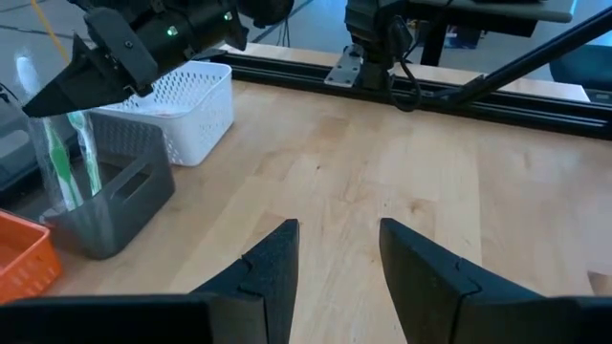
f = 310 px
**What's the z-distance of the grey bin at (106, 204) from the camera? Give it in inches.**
about 11.2 in

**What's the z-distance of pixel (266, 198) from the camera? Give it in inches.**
about 14.7 in

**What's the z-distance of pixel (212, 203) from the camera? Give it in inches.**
about 14.5 in

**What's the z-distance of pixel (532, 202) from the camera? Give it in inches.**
about 14.2 in

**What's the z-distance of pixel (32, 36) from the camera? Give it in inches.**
about 125.5 in

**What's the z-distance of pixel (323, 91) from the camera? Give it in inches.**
about 21.8 in

